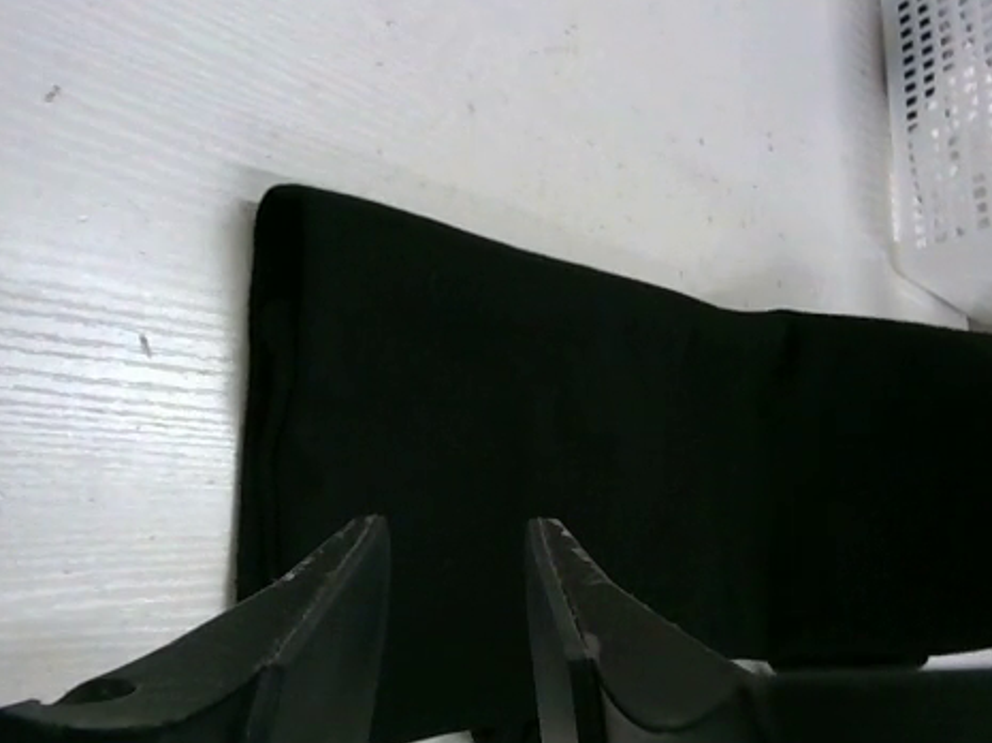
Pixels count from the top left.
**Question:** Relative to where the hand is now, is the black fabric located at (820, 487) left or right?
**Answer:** Right

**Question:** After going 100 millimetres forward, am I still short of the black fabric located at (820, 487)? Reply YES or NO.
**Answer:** YES

